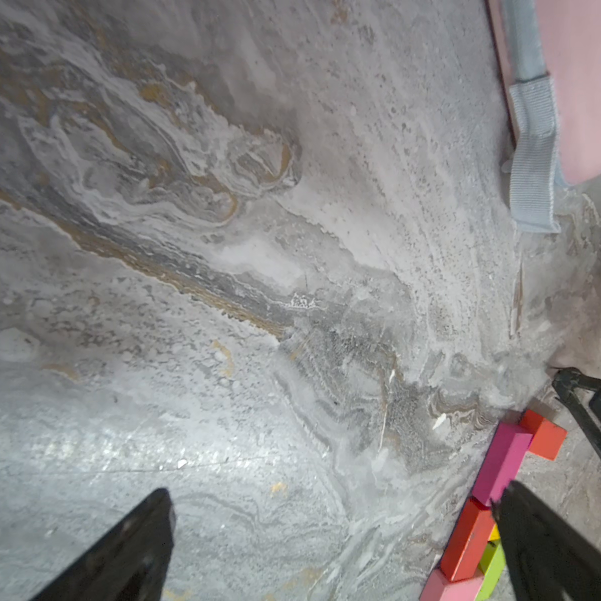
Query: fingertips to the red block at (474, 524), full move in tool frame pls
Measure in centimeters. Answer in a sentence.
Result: Shift 11 centimetres right, 17 centimetres down and 10 centimetres forward.
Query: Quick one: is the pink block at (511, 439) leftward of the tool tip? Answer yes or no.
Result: No.
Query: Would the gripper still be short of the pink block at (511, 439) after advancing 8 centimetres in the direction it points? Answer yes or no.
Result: Yes.
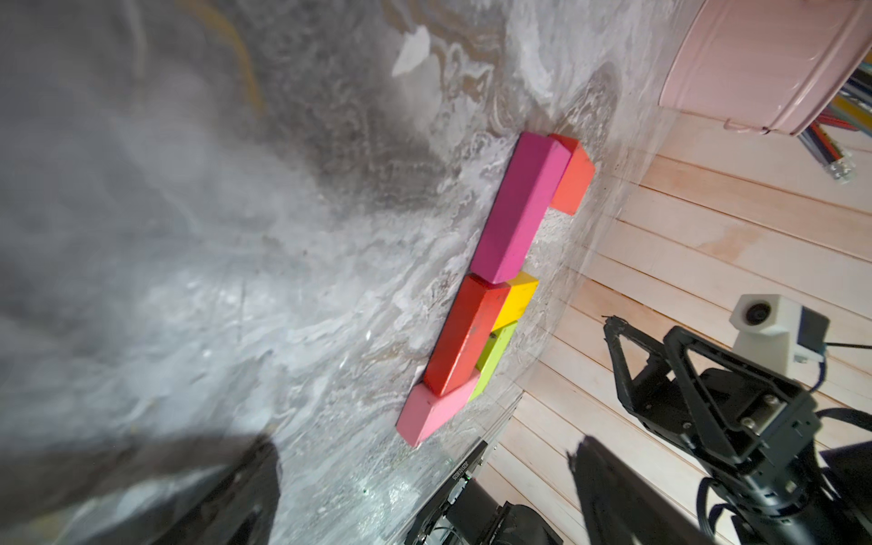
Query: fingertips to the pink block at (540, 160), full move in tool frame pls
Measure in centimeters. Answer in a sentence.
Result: Shift 4 centimetres right, 7 centimetres up and 7 centimetres forward.
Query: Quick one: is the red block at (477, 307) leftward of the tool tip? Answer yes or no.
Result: No.
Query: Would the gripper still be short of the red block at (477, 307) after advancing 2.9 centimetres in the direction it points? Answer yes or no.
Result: Yes.
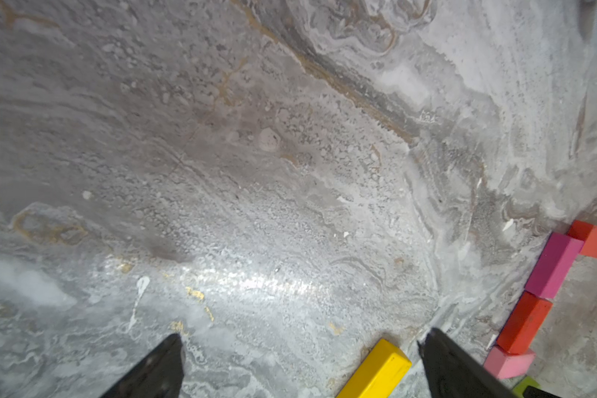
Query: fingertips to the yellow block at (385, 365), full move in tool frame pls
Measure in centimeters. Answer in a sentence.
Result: Shift 6 centimetres right, 9 centimetres down and 5 centimetres forward.
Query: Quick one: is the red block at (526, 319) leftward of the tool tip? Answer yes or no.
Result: No.
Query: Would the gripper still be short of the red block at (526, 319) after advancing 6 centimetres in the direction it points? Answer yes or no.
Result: Yes.
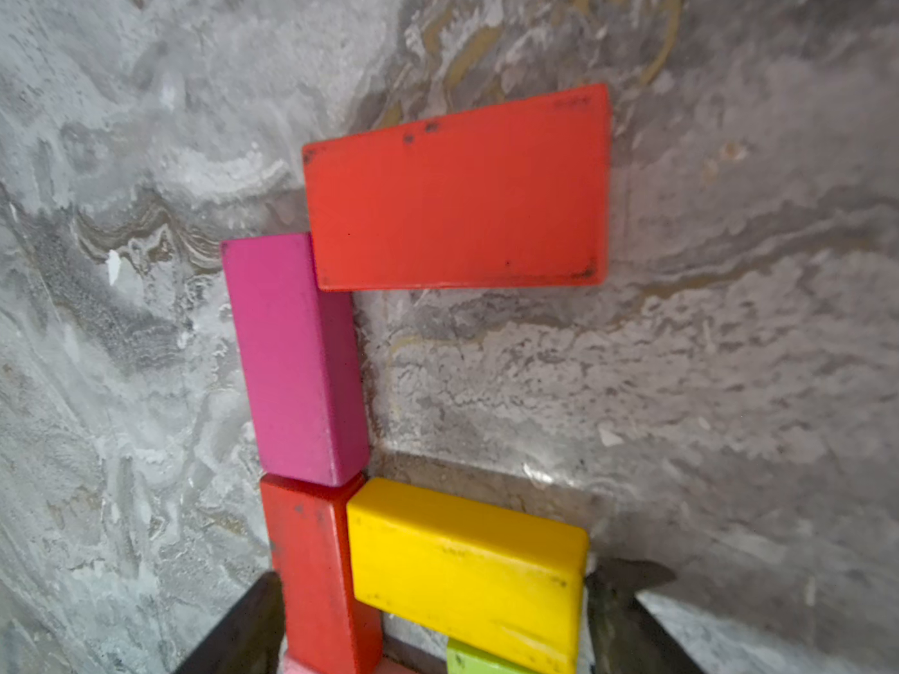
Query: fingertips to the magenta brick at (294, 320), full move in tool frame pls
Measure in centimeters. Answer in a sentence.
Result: Shift 4 centimetres left, 5 centimetres up and 3 centimetres forward.
